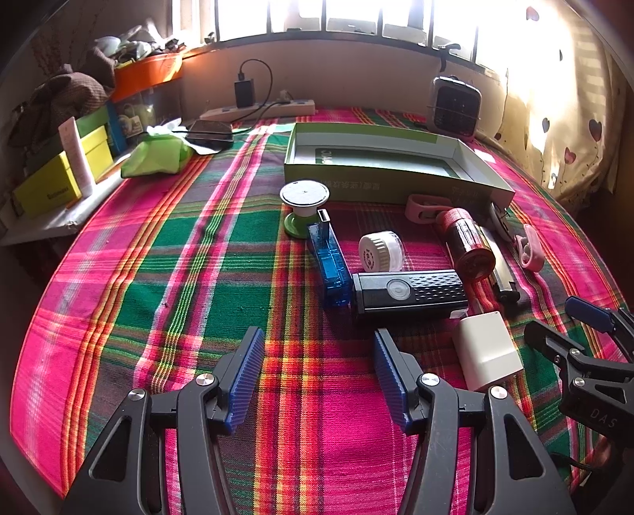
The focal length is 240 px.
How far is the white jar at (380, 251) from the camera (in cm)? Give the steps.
Real size ≈ 2.9 cm
Opposite edges: (358, 252), (404, 251)
Size in pixels = sqrt((404 - 358)^2 + (252 - 251)^2) = 46 px
Distance = focal length * real size / size in pixels = 240 * 2.9 / 46 = 15.1 cm
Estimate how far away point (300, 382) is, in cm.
11.0
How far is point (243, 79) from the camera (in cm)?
40.5
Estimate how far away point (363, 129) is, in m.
0.285
